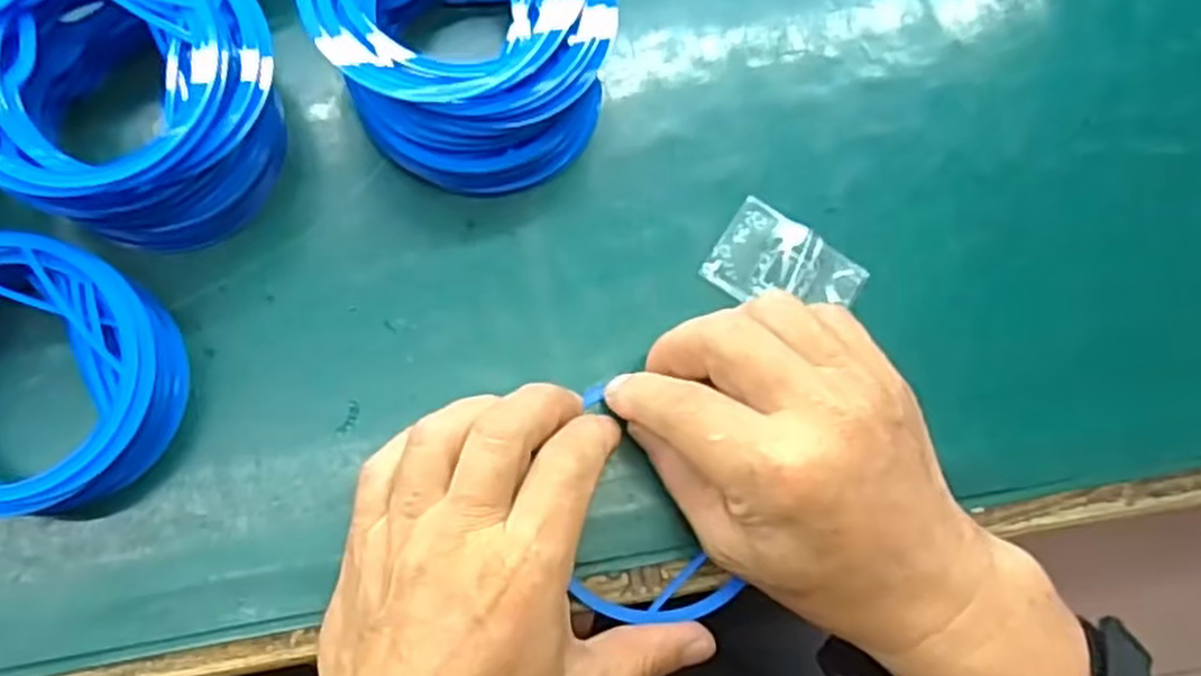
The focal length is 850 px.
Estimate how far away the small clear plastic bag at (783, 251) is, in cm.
34.2
